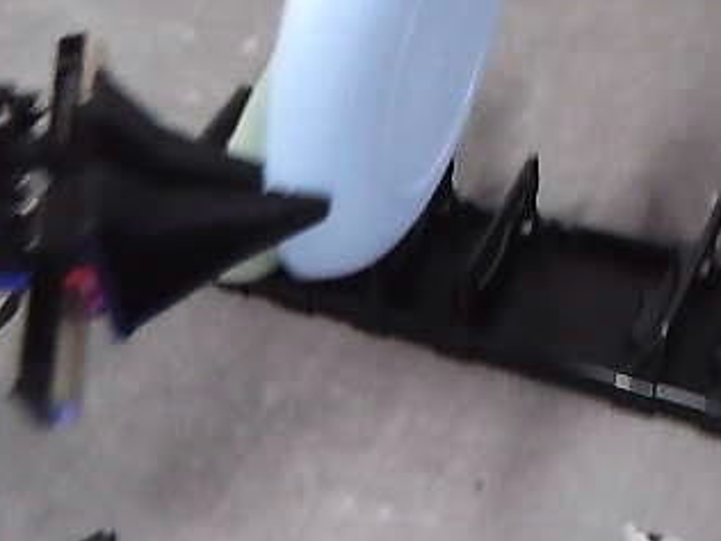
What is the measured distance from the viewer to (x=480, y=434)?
23.02 inches

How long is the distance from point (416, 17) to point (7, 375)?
1.368ft

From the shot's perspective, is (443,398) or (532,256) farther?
(532,256)

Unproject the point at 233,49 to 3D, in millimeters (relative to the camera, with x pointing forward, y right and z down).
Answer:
(870, -104, -181)

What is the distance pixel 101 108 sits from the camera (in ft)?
1.269

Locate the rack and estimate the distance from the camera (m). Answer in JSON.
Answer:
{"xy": [626, 309], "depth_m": 0.611}

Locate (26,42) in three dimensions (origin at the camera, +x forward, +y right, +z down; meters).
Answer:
(0.930, -0.290, -0.197)

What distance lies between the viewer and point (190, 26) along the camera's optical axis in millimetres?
902

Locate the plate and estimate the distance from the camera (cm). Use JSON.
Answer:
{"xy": [389, 33], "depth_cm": 38.6}

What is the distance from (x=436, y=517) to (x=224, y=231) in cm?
24.3

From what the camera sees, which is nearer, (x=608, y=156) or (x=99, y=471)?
(x=99, y=471)

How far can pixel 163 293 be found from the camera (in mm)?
391

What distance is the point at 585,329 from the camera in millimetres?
609

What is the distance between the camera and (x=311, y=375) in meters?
0.638

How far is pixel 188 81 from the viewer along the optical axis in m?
0.855

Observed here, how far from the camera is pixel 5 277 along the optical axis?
0.375m

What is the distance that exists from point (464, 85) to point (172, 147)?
16.9 cm

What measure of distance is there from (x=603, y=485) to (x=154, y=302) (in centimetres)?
28.2

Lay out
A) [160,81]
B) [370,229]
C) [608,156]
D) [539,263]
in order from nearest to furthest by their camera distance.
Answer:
1. [370,229]
2. [539,263]
3. [608,156]
4. [160,81]
